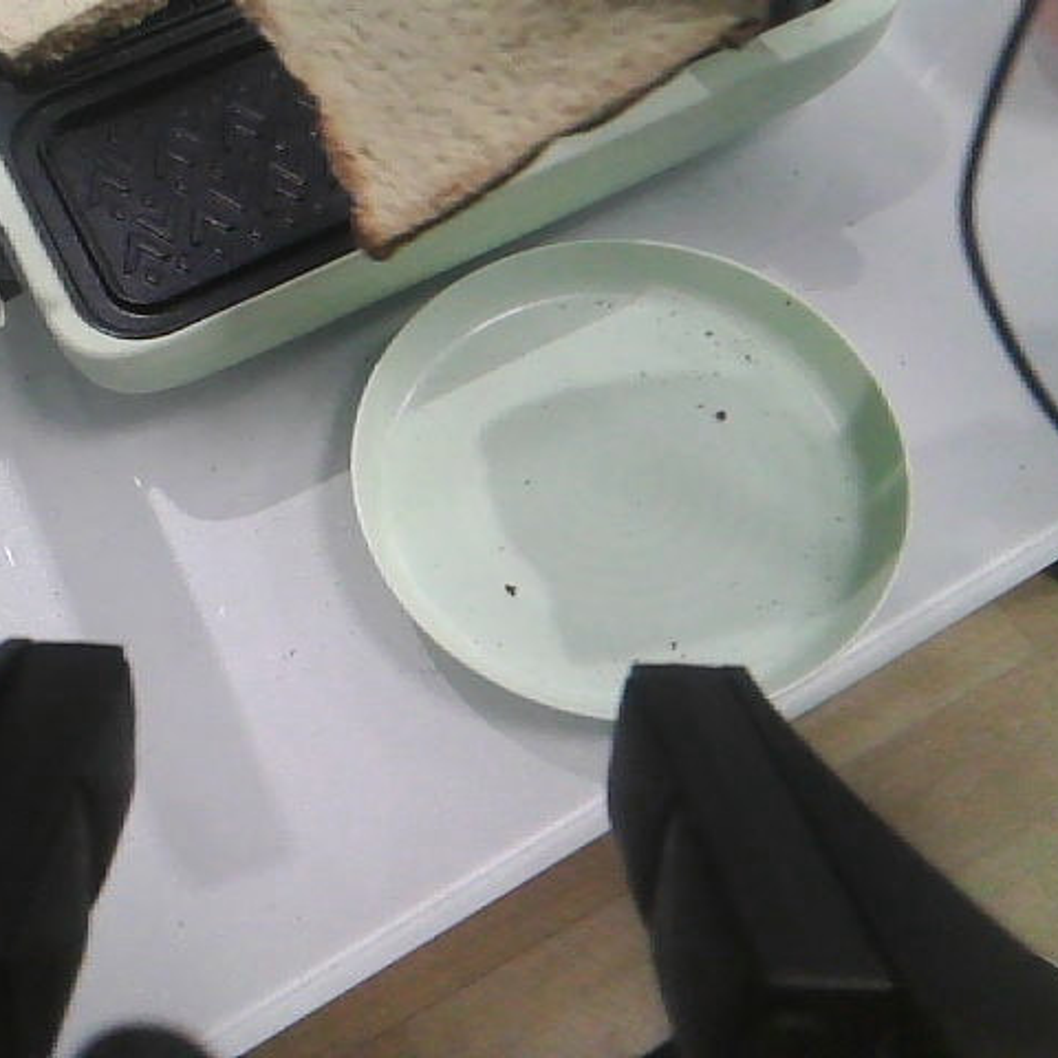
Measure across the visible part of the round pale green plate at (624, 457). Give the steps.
Actual span ≈ 18.4 cm
Edges: (359, 513), (898, 436)
Span in pixels = √((898 - 359)² + (513 - 436)²) = 544 px
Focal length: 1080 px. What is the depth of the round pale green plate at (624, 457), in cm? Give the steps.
Depth = focal length × actual span / span in pixels = 1080 × 18.4 / 544 = 36.5 cm
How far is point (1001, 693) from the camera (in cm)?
115.2
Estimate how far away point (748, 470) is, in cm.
37.7
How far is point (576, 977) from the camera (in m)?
1.00
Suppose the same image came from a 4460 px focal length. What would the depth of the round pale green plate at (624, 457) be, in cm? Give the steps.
Depth = focal length × actual span / span in pixels = 4460 × 18.4 / 544 = 150.9 cm
